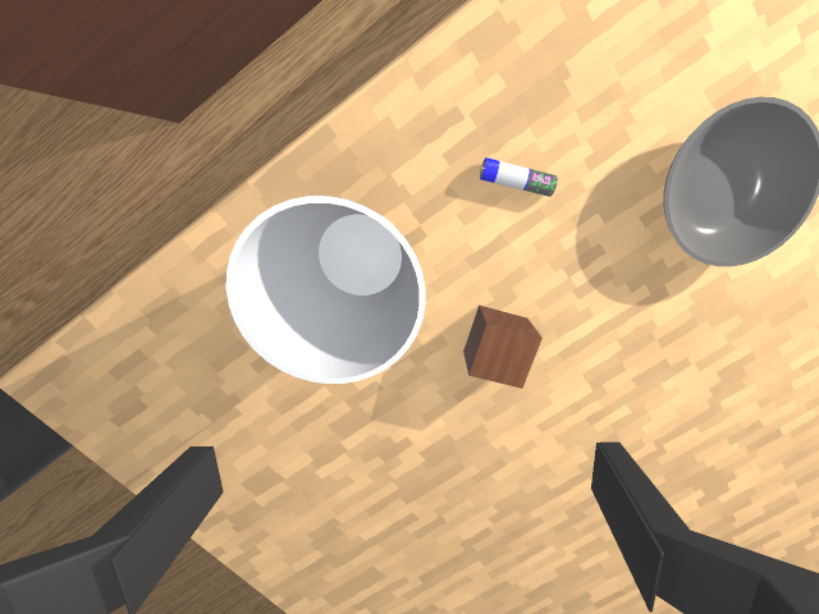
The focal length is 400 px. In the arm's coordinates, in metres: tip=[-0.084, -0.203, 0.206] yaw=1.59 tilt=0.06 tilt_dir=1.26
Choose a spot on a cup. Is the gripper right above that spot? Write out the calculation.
Cup: pixel (325, 289)
Going straight down, the gripper lands at: (415, 311)
Offset right in the image ≈ -0.063 m
Offset up in the image ≈ -0.010 m (measured in the arm's xy plane; from this camera angle, the point appears above the landing spot)
Image right, in the arm's axes = (cos(yaw), sin(yaw)) = (cos(1.59), sin(1.59)) = (-0.019, 1.000)
Image up, in the arm's axes = (-sin(yaw), cos(yaw)) = (-1.000, -0.019)
Move = offset right × image right + offset up × image up = -0.063 × (-0.019, 1.000) + (-0.010) × (-1.000, -0.019) = (0.011, -0.063) m
New position = tip + move = (-0.084, -0.203) + (0.011, -0.063) = (-0.073, -0.266) m
Length of the move = √(0.011² + (-0.063)²) = 0.064 m
Lined up (within 0.02 m)? 0.064 ≥ 0.02, so no
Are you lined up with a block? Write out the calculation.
Block: pixel (500, 347)
Going straight down, the gripper lands at: (415, 311)
Offset right in the image ≈ 0.055 m
Offset up in the image ≈ -0.047 m
Image right, in the arm's axes = (cos(yaw), sin(yaw)) = (cos(1.59), sin(1.59)) = (-0.019, 1.000)
Image up, in the arm's axes = (-sin(yaw), cos(yaw)) = (-1.000, -0.019)
Move = offset right × image right + offset up × image up = 0.055 × (-0.019, 1.000) + (-0.047) × (-1.000, -0.019) = (0.046, 0.056) m
New position = tip + move = (-0.084, -0.203) + (0.046, 0.056) = (-0.038, -0.147) m
Length of the move = √(0.046² + 0.056²) = 0.072 m
Lined up (within 0.02 m)? 0.072 ≥ 0.02, so no
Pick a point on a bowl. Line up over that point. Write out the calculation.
Bowl: pixel (744, 182)
Going straight down, the gripper lands at: (415, 311)
Offset right in the image ≈ 0.230 m
Offset up in the image ≈ 0.058 m
Image right, in the arm's axes = (cos(yaw), sin(yaw)) = (cos(1.59), sin(1.59)) = (-0.019, 1.000)
Image up, in the arm's axes = (-sin(yaw), cos(yaw)) = (-1.000, -0.019)
Move = offset right × image right + offset up × image up = 0.230 × (-0.019, 1.000) + 0.058 × (-1.000, -0.019) = (-0.062, 0.229) m
New position = tip + move = (-0.084, -0.203) + (-0.062, 0.229) = (-0.146, 0.026) m
Length of the move = √((-0.062)² + 0.229²) = 0.237 m
Lined up already (within 0.02 m)? 0.237 ≥ 0.02, so no
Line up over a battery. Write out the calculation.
Battery: pixel (518, 177)
Going straight down, the gripper lands at: (415, 311)
Offset right in the image ≈ 0.067 m
Offset up in the image ≈ 0.063 m
Image right, in the arm's axes = (cos(yaw), sin(yaw)) = (cos(1.59), sin(1.59)) = (-0.019, 1.000)
Image up, in the arm's axes = (-sin(yaw), cos(yaw)) = (-1.000, -0.019)
Move = offset right × image right + offset up × image up = 0.067 × (-0.019, 1.000) + 0.063 × (-1.000, -0.019) = (-0.064, 0.066) m
New position = tip + move = (-0.084, -0.203) + (-0.064, 0.066) = (-0.148, -0.137) m
Length of the move = √((-0.064)² + 0.066²) = 0.092 m
Lined up already (within 0.02 m)? 0.092 ≥ 0.02, so no
